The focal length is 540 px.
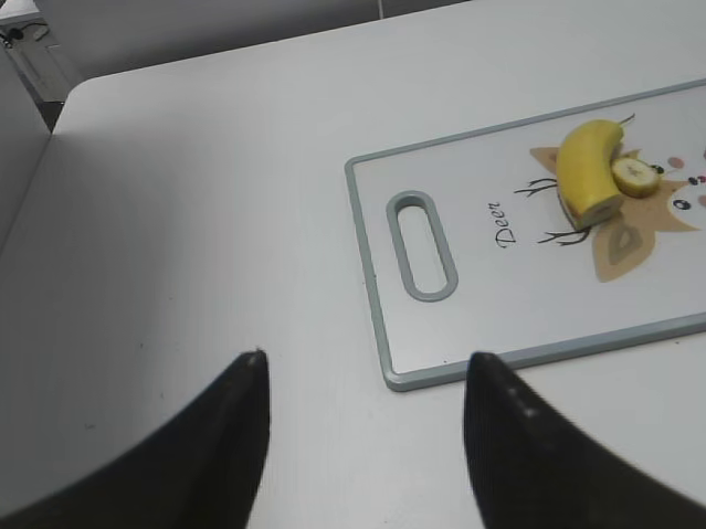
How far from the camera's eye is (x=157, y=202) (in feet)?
1.595

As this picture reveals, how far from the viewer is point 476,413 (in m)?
0.111

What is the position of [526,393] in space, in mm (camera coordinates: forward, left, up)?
(99, -31, -23)

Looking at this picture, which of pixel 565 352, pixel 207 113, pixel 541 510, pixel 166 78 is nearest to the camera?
pixel 541 510

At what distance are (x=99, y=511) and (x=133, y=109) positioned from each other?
0.589m

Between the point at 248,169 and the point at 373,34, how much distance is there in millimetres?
229

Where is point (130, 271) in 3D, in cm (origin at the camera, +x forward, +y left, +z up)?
(44.3, 18.0, -0.5)

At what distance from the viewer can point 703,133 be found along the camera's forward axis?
1.399 feet

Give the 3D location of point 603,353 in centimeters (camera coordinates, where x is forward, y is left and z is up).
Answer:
(33.9, -15.4, -5.5)

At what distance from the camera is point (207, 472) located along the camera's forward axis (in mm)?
79

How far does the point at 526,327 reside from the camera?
352 mm

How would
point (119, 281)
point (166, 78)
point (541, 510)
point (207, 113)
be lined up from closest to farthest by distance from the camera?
1. point (541, 510)
2. point (119, 281)
3. point (207, 113)
4. point (166, 78)

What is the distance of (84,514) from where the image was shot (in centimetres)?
6.4

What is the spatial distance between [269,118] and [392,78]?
130mm

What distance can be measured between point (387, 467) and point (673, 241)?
9.65 inches

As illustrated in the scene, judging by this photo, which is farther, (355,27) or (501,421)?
(355,27)

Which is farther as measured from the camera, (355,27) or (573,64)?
(355,27)

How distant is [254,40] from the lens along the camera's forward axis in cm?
65.3

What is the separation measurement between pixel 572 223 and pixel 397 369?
6.65 inches

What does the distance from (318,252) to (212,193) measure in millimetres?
127

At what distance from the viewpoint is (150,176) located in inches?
20.10

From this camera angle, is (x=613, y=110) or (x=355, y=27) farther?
(x=355, y=27)

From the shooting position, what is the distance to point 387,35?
1.933 feet
